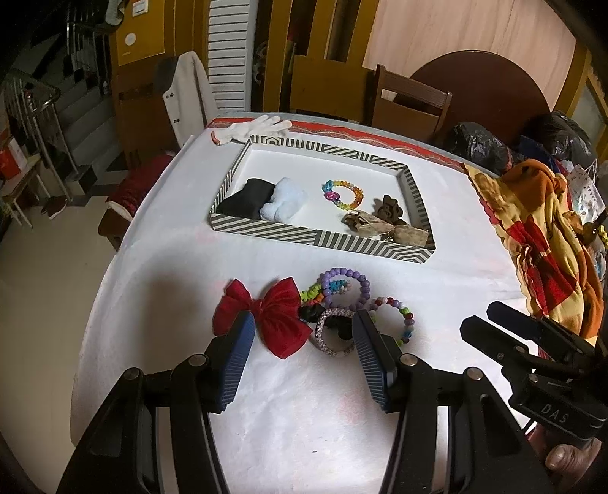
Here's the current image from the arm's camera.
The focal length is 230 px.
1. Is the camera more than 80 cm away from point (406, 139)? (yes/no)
No
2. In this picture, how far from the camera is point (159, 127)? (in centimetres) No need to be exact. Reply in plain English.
Relative to the camera, point (159, 127) sits at a depth of 78 cm.
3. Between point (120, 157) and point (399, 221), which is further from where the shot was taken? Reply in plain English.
Of point (399, 221) and point (120, 157), the one farther from the camera is point (120, 157).
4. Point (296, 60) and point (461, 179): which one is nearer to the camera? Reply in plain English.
Checking point (296, 60) against point (461, 179), the one with less depth is point (461, 179).
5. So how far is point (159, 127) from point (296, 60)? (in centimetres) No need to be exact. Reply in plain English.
The segment joining point (159, 127) and point (296, 60) has a length of 67 cm.
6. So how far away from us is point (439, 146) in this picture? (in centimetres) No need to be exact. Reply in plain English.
The z-distance from the camera to point (439, 146) is 90 cm.
